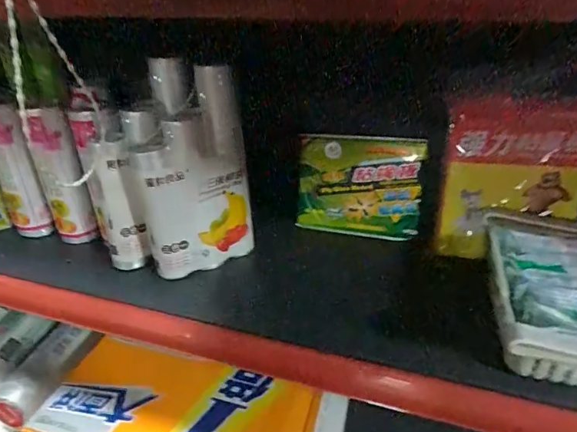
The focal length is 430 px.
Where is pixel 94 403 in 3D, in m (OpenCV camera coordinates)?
(-0.306, 0.298, 0.661)

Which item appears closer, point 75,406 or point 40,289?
point 40,289

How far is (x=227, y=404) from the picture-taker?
0.665 meters

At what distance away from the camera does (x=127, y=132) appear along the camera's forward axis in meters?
0.543

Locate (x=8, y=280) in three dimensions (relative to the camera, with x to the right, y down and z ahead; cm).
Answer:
(-36.7, 8.4, 54.1)

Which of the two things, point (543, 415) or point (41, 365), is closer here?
point (543, 415)

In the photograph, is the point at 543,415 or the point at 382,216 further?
the point at 382,216

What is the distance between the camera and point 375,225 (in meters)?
0.628

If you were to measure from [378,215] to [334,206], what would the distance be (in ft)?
0.216

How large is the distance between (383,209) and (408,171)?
0.212ft

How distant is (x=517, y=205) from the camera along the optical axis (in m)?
0.534

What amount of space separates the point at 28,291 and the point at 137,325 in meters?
0.158

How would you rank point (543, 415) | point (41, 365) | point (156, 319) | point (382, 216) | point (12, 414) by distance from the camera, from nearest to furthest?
point (543, 415) < point (156, 319) < point (382, 216) < point (12, 414) < point (41, 365)

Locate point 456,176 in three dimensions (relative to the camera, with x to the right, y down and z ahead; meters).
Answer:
(0.209, -0.050, 0.549)

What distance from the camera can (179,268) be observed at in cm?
55.3

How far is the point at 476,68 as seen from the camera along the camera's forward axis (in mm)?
503

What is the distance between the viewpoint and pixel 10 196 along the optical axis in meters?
0.625

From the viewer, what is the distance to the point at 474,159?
0.537m

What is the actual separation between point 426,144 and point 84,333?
2.304 feet

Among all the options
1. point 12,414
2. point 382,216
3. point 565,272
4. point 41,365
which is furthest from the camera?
point 41,365

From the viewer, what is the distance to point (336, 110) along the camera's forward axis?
592 mm

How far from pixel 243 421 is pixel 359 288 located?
0.864ft

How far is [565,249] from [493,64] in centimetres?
21.8
